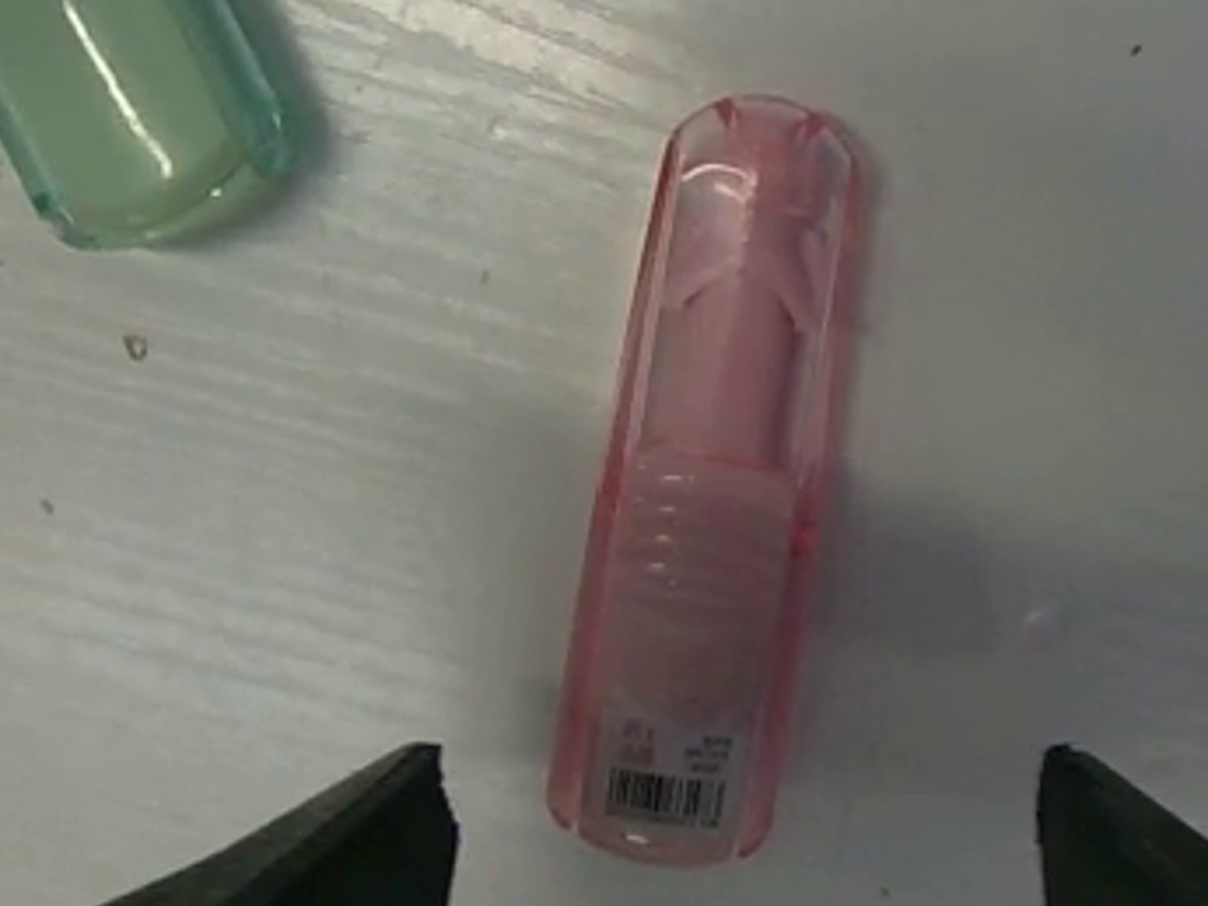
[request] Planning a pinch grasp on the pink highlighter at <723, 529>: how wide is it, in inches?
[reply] about 1.0 inches
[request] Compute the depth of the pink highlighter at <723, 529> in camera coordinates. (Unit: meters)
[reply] about 0.148 meters
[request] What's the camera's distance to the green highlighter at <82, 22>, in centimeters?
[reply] about 13.1 centimeters
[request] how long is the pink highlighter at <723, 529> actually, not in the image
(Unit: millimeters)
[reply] about 85 millimeters
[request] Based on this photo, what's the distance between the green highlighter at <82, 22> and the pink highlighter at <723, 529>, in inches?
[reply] about 3.1 inches
